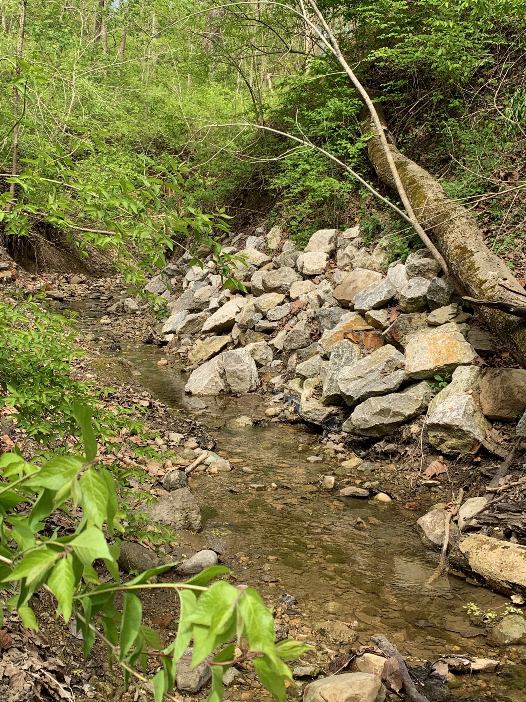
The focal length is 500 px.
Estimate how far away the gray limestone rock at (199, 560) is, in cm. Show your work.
Endpoints: (176, 572), (216, 554)
True size ≈ 33.4 cm
Apparent size = √((216 − 176)² + (572 − 554)²) = 44 px
Distance = focal length × true size ÷ apparent size = 500 × 33.4 ÷ 44 = 379.5 cm
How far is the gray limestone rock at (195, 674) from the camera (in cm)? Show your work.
Endpoints: (192, 647), (192, 693)
True size ≈ 24.2 cm
Apparent size = 693 − 647 = 46 px
Distance = focal length × true size ÷ apparent size = 500 × 24.2 ÷ 46 = 263.0 cm
